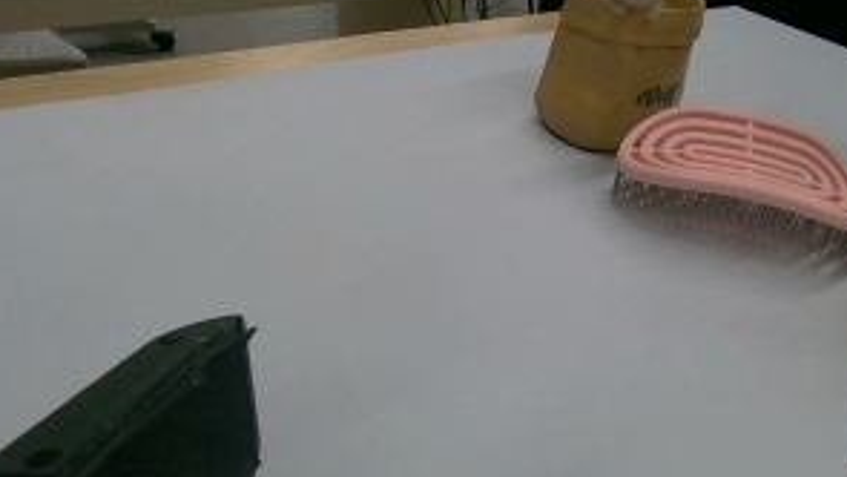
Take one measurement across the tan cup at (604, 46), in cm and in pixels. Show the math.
Physical size ≈ 7.5 cm
Edge pixels: (554, 31), (685, 72)
Apparent size = √((685 - 554)² + (72 - 31)²) = 137 px
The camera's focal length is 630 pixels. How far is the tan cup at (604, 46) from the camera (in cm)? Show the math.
Depth = focal length · physical size / apparent size = 630 · 7.5 / 137 = 34.5 cm
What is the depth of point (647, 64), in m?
0.32
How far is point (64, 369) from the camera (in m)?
0.19
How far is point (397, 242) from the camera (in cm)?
26.5
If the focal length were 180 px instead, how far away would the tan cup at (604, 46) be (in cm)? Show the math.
Depth = focal length · physical size / apparent size = 180 · 7.5 / 137 = 9.9 cm
